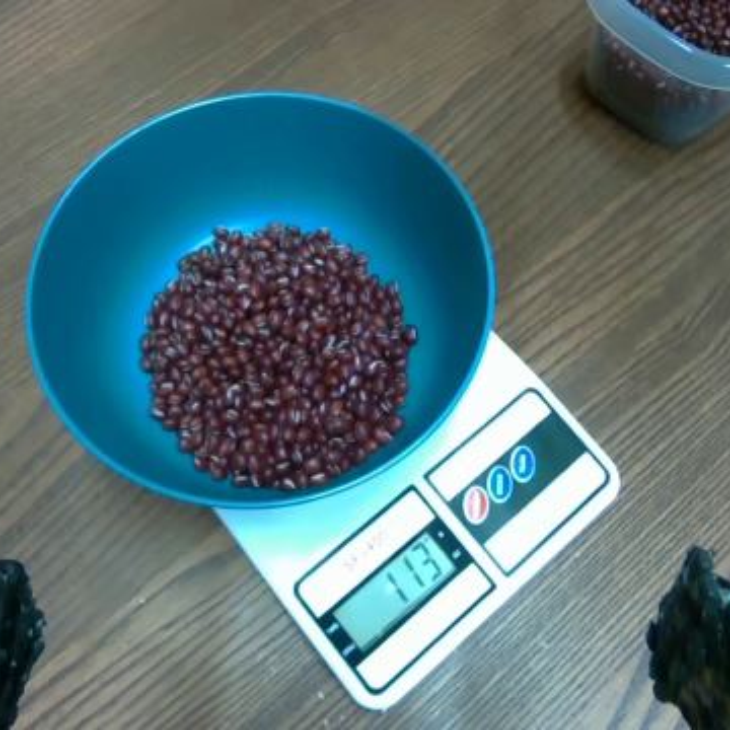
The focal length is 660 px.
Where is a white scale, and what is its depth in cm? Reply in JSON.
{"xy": [390, 560], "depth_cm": 27.8}
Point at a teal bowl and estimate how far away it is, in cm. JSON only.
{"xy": [246, 161], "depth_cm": 28.8}
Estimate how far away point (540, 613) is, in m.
0.288
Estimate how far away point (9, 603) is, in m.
0.089
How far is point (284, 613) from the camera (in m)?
0.287
